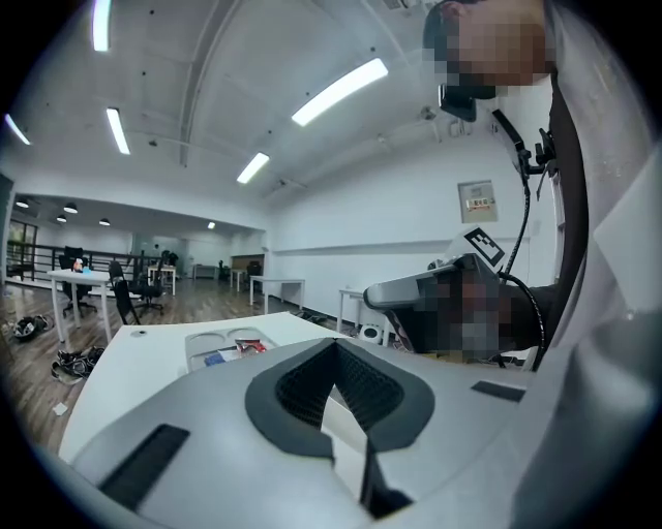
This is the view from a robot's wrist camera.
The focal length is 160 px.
**Is the spot at pixel x=388, y=247 further back in the scene than the spot at pixel x=402, y=316?**
yes

**Which one is farther, camera-wise: the spot at pixel x=334, y=241 or the spot at pixel x=417, y=248?**
spot at pixel x=334, y=241

**Length of the straight line joining the spot at pixel x=388, y=247 and the spot at pixel x=402, y=316? I need it in metres. Roughly is fine. Digits only.**
2.3

**What's the spatial distance between the spot at pixel x=417, y=248 and the spot at pixel x=334, y=241? I need it in metres. Roughly is fine. Digits only.**
1.5

**how far away is the spot at pixel x=417, y=188 from the camera in this shot
I need it in metres. Roughly is fine. Digits only.**
2.0

